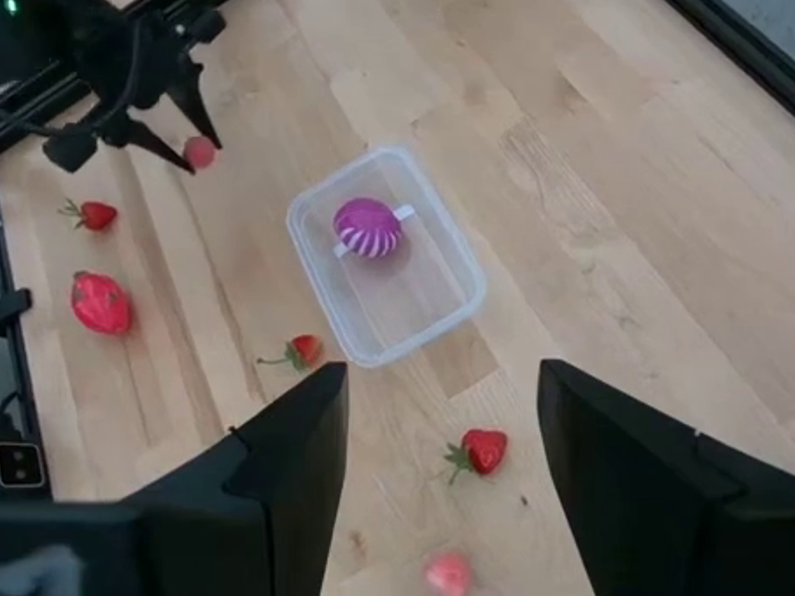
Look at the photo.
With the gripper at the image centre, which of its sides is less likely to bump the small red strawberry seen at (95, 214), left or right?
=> right
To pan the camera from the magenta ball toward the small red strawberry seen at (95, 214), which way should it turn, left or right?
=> left
